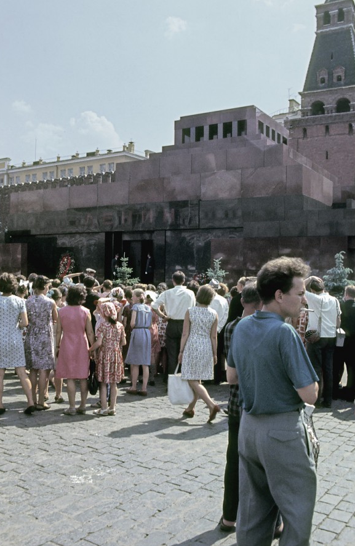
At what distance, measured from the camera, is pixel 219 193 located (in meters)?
20.2

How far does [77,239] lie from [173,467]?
18.7 meters

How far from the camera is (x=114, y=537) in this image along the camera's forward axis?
145 inches

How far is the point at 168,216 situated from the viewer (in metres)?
20.8

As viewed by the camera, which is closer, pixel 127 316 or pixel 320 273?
pixel 127 316

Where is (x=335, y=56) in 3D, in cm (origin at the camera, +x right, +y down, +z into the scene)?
(1520, -2076, 5302)

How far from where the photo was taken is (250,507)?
2735 mm

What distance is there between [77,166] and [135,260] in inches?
2336

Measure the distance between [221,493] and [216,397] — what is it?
3756 millimetres

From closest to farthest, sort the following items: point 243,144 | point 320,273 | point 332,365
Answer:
point 332,365, point 320,273, point 243,144

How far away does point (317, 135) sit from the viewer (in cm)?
5189

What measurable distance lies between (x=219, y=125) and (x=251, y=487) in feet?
82.8

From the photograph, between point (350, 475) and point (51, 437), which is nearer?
point (350, 475)

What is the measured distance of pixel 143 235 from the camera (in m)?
21.6

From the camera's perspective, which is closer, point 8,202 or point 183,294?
point 183,294

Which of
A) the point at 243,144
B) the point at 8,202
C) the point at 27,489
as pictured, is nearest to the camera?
the point at 27,489

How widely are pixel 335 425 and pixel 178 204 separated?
1465 centimetres

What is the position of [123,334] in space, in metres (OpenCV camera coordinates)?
(-0.78, 0.90, 7.97)

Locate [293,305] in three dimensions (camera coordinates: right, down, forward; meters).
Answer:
(0.59, 0.17, 2.77)

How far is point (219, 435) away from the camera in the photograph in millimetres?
6200

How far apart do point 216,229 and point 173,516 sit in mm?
16101

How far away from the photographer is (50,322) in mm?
7471

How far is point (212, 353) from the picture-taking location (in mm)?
6847
